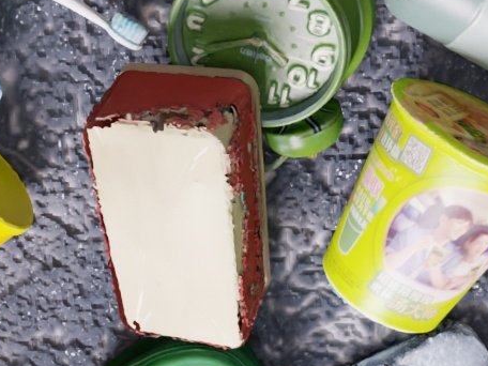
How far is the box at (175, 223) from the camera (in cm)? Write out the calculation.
Edges: (168, 65), (184, 341)
Physical size ≈ 16.1 cm
Size in pixels = √((184 - 168)² + (341 - 65)²) = 276 px
Focal length ≈ 980 px
Distance = focal length × physical size / size in pixels = 980 × 16.1 / 276 = 57.2 cm
